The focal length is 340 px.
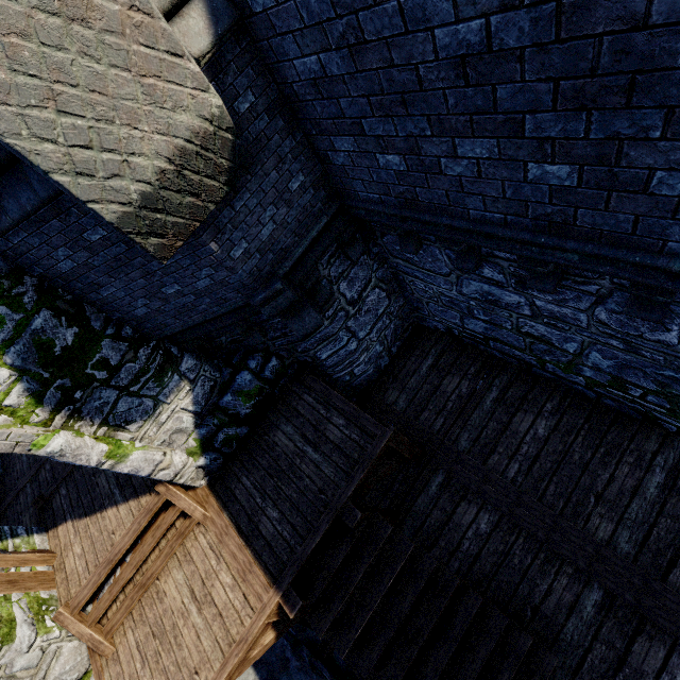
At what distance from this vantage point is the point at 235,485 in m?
6.12

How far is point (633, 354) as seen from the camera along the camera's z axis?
4.37 metres

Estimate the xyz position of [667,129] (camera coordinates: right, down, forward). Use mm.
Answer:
(1778, -1144, 1845)

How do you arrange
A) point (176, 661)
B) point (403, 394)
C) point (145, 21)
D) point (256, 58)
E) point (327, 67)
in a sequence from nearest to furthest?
point (145, 21) < point (327, 67) < point (256, 58) < point (176, 661) < point (403, 394)

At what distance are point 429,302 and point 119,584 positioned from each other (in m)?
7.55

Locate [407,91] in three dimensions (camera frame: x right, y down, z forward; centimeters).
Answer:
(52, -193, 264)

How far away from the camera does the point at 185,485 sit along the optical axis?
625cm

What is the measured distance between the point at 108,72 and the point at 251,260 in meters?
2.09

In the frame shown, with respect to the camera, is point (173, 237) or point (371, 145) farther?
point (371, 145)

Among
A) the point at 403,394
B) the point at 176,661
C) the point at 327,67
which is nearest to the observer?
the point at 327,67

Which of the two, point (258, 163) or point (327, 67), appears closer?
point (327, 67)

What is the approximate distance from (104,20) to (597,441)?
25.7 ft

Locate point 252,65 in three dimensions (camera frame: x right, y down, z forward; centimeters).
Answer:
(-86, -268, 332)

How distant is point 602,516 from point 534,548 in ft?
3.75

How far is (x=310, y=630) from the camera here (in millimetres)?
8570

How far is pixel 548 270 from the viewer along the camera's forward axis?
11.6 feet

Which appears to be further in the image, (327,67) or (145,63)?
(327,67)

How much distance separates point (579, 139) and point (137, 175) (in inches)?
122

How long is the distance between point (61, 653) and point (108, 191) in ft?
25.1

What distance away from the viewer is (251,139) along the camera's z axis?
11.8 ft

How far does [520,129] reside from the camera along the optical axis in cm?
234

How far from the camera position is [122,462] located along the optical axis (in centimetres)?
516

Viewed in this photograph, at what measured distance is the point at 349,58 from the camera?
2.72 meters
